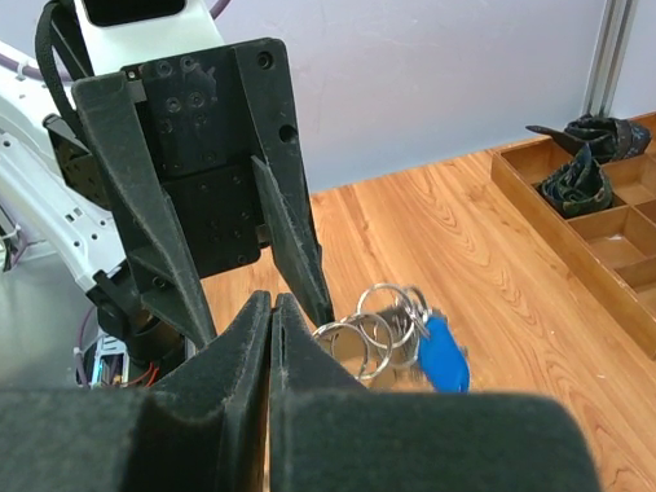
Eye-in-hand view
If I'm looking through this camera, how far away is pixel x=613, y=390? 20.1 inches.
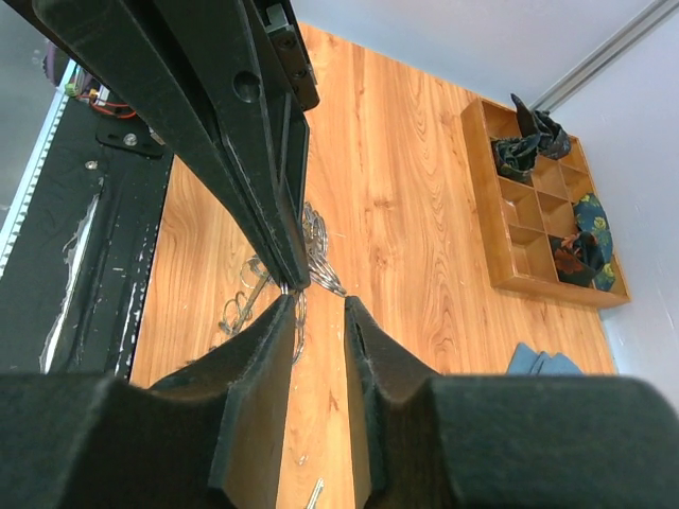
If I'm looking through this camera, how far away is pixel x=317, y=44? 26.6 inches.
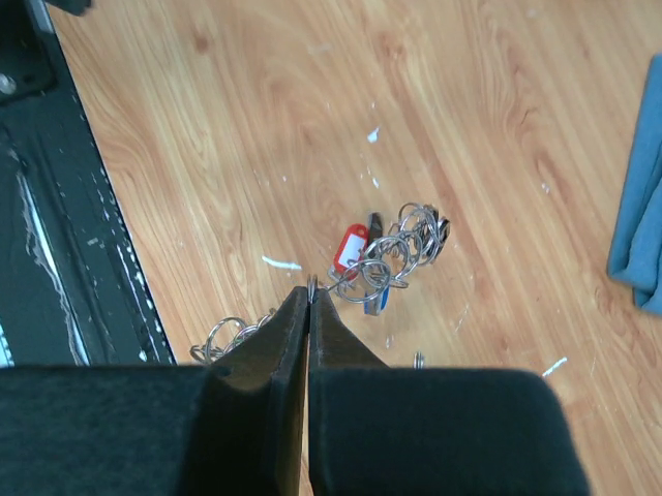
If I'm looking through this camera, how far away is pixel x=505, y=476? 1.1 inches.
